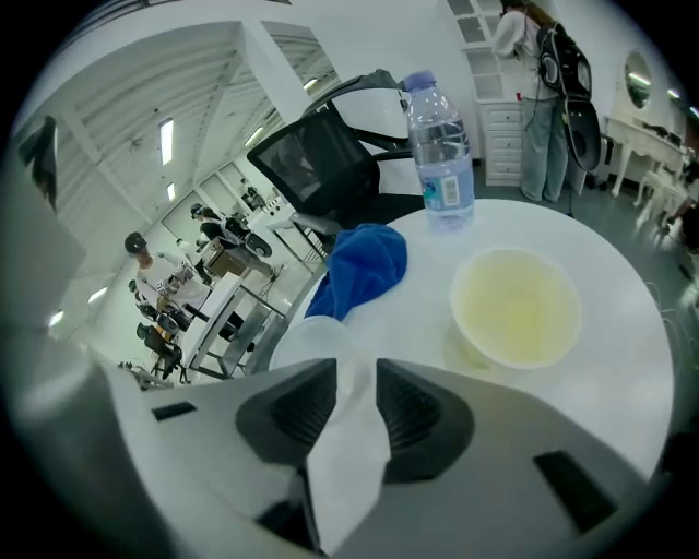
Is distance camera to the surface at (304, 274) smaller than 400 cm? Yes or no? yes
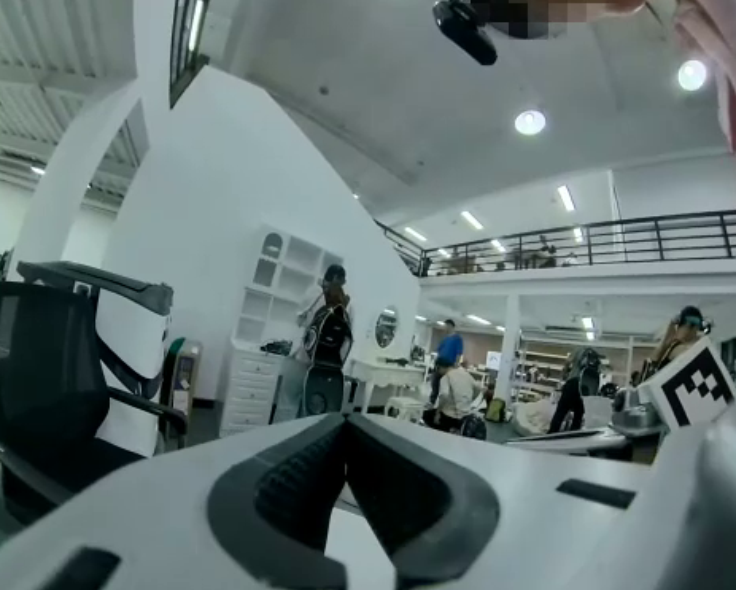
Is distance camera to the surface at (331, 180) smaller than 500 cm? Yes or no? yes
